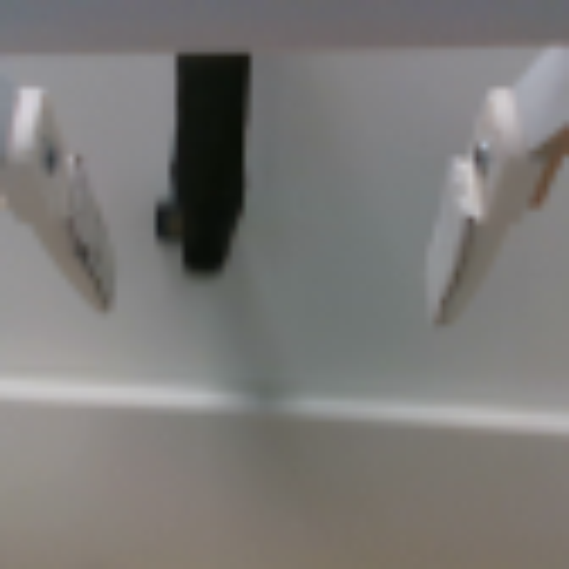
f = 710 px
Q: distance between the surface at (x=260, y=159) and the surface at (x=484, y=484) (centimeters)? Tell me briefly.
Somewhere around 22.1 cm.

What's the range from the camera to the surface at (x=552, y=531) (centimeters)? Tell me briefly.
Approximately 41.4 cm.

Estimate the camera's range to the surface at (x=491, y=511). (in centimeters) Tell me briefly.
Roughly 41.1 cm.

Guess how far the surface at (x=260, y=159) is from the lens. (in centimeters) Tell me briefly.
Estimated at 37.1 cm.

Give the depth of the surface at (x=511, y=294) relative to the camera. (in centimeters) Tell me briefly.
39.2 cm or so.

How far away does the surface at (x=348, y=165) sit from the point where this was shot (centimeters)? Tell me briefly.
Around 37.7 cm.

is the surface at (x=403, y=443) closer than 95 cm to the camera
Yes.

